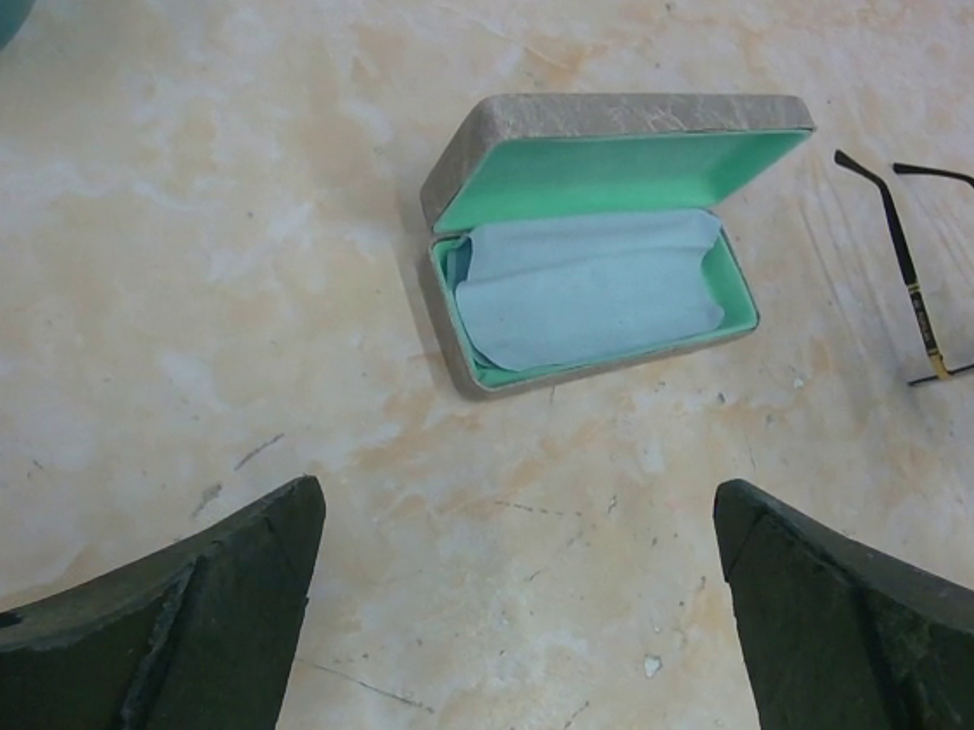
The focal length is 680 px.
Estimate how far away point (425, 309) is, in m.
0.27
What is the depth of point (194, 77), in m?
0.26
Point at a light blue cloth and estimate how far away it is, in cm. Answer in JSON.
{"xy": [590, 288], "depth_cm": 30.1}
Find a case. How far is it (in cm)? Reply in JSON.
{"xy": [610, 132], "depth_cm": 22.5}
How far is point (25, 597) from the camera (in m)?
0.19
